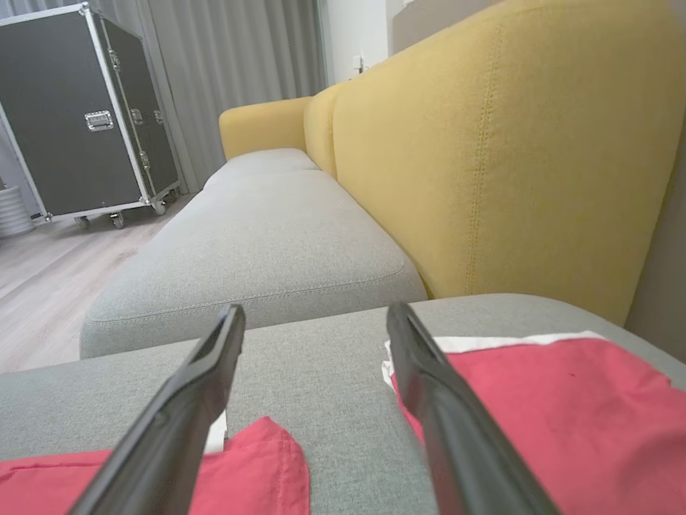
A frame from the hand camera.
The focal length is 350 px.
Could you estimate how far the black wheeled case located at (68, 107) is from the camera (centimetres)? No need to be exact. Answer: 203 centimetres
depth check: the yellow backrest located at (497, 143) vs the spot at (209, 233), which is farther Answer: the spot at (209, 233)
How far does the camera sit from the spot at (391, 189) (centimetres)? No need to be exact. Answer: 75 centimetres
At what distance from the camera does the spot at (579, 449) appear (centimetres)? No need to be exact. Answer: 16 centimetres
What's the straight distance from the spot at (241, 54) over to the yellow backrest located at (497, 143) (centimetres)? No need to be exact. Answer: 331 centimetres
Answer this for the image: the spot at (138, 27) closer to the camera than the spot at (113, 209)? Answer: no
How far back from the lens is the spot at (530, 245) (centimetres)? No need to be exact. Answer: 49 centimetres
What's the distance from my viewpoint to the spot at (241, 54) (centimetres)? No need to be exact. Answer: 312 centimetres
